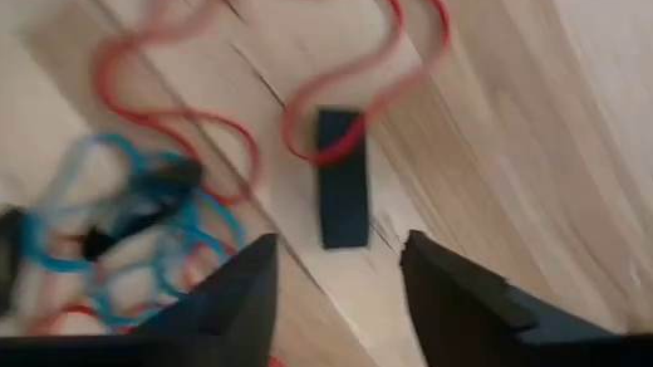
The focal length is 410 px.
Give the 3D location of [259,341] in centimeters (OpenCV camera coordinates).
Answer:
(-1.4, 3.2, 8.3)

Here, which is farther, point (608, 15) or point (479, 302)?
point (608, 15)

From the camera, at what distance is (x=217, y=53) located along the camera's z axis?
0.521 feet

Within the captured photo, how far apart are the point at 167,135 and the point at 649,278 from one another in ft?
0.713

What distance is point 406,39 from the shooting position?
0.518ft

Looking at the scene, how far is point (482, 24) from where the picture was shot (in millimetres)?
157

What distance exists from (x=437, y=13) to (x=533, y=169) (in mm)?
74

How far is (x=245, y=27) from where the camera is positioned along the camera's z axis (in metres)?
0.156

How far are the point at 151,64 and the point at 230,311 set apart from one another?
5.13 inches

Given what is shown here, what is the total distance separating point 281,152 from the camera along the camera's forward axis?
169mm

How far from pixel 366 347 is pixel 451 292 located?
0.130 metres

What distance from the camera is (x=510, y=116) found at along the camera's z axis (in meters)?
0.166

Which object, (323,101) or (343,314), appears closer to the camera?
(323,101)

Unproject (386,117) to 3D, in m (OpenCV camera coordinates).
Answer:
(0.024, -0.027, 0.166)

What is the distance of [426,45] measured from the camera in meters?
0.159

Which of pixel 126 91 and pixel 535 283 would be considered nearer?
pixel 126 91

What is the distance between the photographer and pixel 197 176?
171 millimetres
